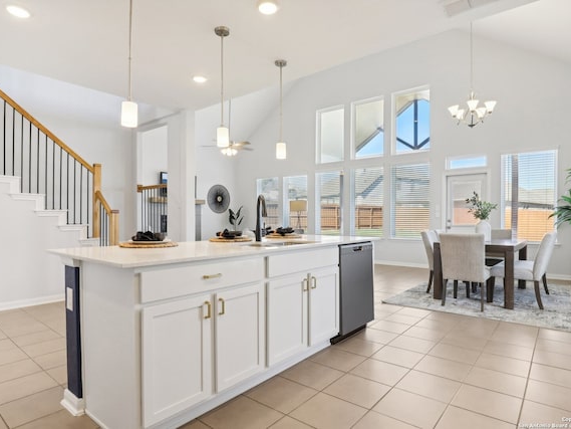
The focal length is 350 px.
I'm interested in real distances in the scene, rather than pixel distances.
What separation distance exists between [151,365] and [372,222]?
719 cm

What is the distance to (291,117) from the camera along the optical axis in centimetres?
963

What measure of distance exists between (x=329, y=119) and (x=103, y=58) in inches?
244

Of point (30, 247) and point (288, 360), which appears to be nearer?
point (288, 360)

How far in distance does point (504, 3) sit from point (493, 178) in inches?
172

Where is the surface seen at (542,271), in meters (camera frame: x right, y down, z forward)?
(3.02, 0.67, 4.17)

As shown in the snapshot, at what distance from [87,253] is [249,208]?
8503 millimetres

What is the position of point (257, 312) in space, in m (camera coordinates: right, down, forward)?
(-0.18, 0.63, 2.27)

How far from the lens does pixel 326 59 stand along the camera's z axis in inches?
156

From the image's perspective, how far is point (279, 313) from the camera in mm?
2449

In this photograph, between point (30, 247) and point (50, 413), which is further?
point (30, 247)

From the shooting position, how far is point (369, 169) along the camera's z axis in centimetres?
835

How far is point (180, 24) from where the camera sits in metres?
3.17

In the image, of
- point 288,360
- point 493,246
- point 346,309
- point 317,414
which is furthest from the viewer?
point 493,246

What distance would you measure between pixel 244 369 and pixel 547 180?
6.43 meters

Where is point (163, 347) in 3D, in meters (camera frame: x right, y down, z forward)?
(-0.61, 0.66, 1.75)

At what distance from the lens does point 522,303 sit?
4.38 metres

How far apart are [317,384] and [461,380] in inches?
38.8

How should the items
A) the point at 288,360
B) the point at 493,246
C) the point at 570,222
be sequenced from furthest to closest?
1. the point at 570,222
2. the point at 493,246
3. the point at 288,360

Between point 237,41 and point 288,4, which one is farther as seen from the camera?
point 237,41

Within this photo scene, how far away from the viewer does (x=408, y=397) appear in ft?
7.19

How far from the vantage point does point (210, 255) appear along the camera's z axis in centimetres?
197

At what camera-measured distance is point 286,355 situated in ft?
8.23
